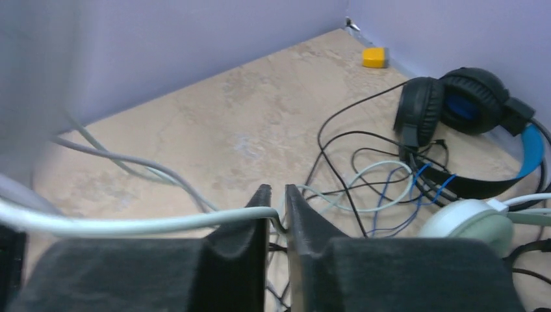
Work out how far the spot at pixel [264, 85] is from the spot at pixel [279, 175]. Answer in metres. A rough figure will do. 0.23 metres
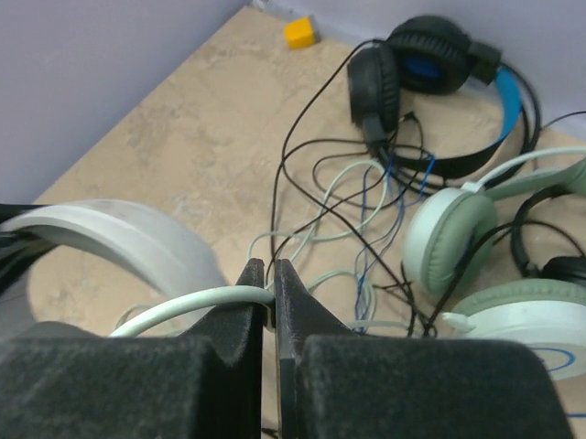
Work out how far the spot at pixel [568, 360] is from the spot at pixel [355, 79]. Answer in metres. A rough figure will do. 0.33 metres
